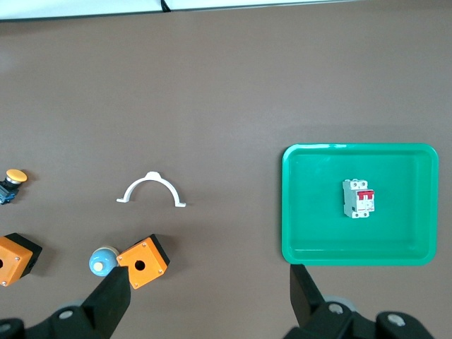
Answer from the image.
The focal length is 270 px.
### Could you tell me whether the small white-grey circuit breaker would fit into a gap 9 centimetres wide? Yes or no?
Yes.

### Planning a pinch grasp: is the green plastic tray narrower than the 80 centimetres finger gap? Yes or no?
Yes.

### Give me the depth of the green plastic tray. (Unit: centimetres) Don't use digits.
Sixty-one centimetres.

